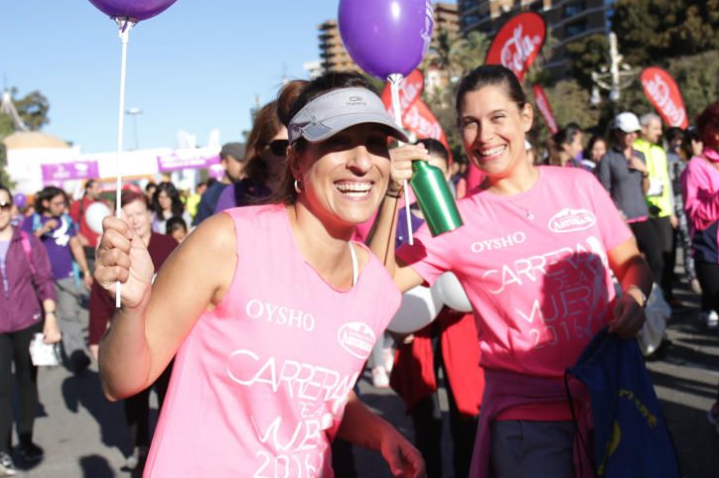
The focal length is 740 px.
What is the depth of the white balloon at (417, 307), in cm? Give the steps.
Opposite edges: (429, 287), (405, 335)
Real span ~ 25.7 cm
Apparent span = sqrt((429 - 405)**2 + (335 - 287)**2) = 54 px
Depth = focal length * real span / apparent span = 740 * 25.7 / 54 = 352.2 cm
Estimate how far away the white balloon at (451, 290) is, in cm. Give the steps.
Opposite edges: (443, 273), (469, 313)
Real span ~ 23.3 cm
Apparent span = sqrt((469 - 443)**2 + (313 - 273)**2) = 48 px
Depth = focal length * real span / apparent span = 740 * 23.3 / 48 = 359.2 cm
